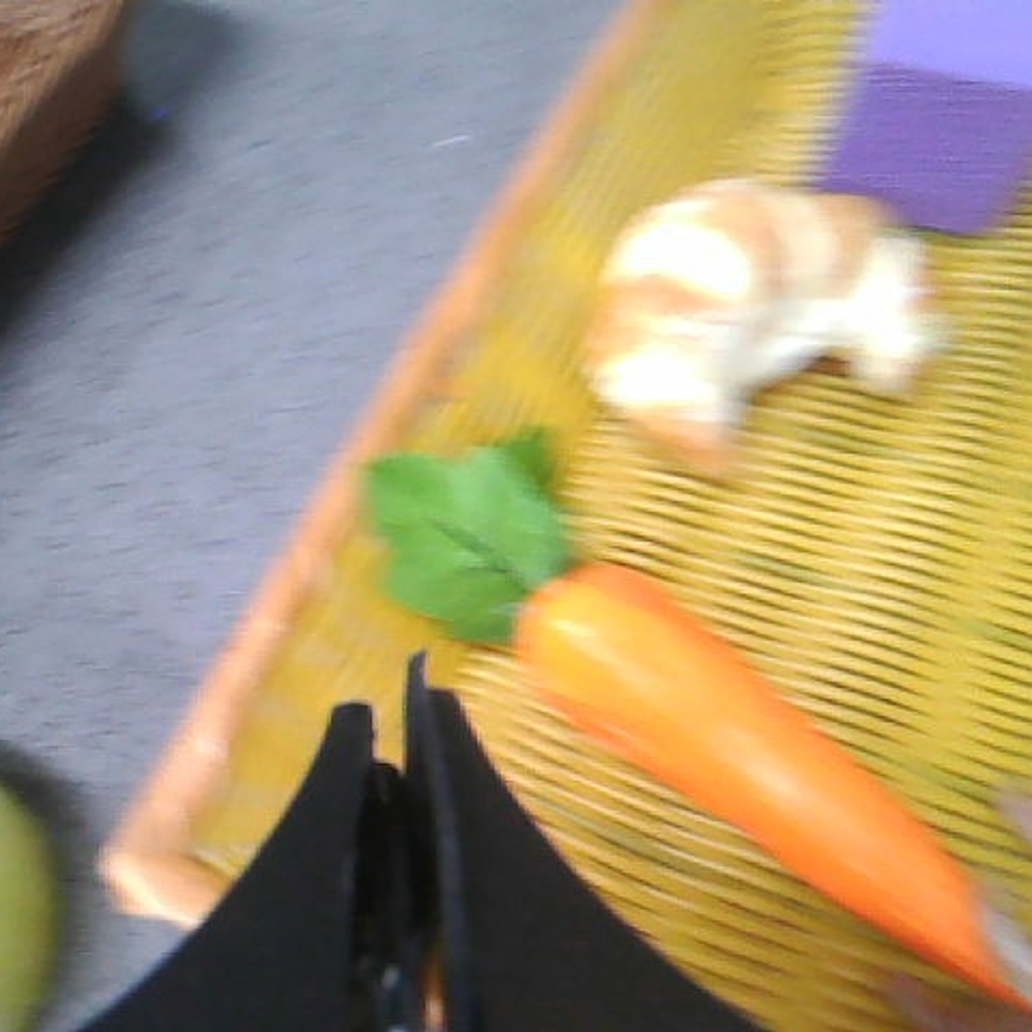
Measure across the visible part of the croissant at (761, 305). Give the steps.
Actual size ≈ 10.6 cm
Edges: (591, 381), (916, 238)
Size in pixels = √((916 − 591)² + (381 − 238)²) = 355 px
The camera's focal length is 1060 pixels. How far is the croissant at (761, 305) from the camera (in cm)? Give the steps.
Depth = focal length × actual size / size in pixels = 1060 × 10.6 / 355 = 31.7 cm
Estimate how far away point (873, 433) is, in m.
0.331
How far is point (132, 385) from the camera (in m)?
0.378
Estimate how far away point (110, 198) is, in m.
0.429
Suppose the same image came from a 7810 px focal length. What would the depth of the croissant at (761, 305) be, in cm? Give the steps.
Depth = focal length × actual size / size in pixels = 7810 × 10.6 / 355 = 233.2 cm
